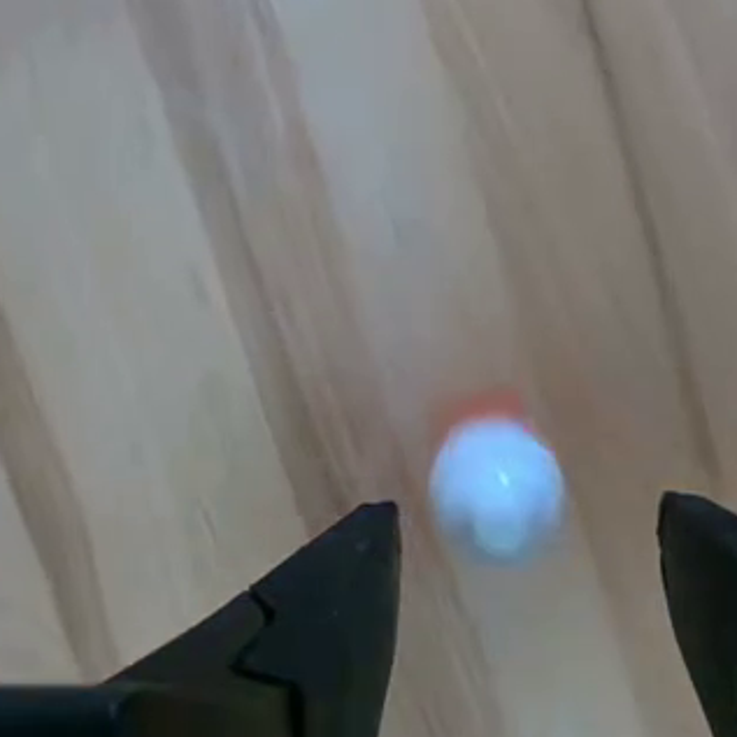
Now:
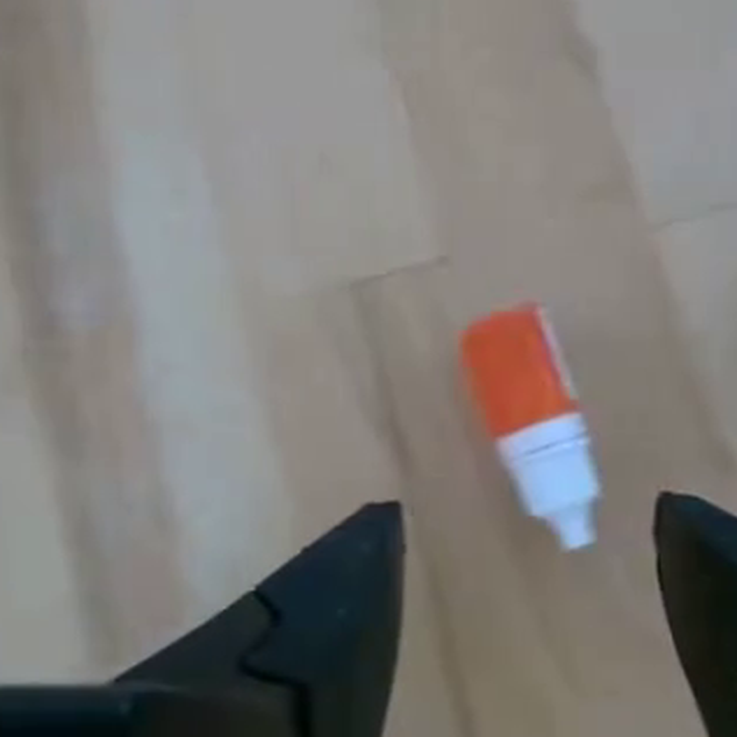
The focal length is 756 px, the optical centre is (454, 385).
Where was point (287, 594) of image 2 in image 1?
on the gripper
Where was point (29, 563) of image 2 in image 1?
[146, 209]
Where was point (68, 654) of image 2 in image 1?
[208, 311]
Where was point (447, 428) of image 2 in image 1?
[649, 18]
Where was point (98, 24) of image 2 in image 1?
out of view
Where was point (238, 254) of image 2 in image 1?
out of view
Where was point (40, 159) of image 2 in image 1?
out of view
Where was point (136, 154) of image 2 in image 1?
out of view
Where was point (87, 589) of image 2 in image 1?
[219, 236]
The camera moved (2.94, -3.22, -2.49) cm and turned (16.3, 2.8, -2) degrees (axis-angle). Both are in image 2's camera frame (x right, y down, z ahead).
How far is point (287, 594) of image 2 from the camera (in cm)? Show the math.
Match in image 1: it moves with the camera, so can't triangulate
Estimated depth: about 7.4 cm
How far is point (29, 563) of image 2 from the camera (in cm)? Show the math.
Match in image 1: (146, 209)
Lens distortion: small
Corrected for the turn = (146, 209) rotated by (-16.3, -2.8, 2) degrees = (113, 415)
Shift in y = 415 - 563 = -148 px
Pixels from centre = 415 - 385 = 30 px
Depth = (focal length * move down - pixels from centre * move ahead) / shift = (756 * (-3.22) - 30 * (-2.49)) / (-148) = (-2434.32 - (-74.7)) / (-148) = -2359.62 / (-148) = 15.9 cm
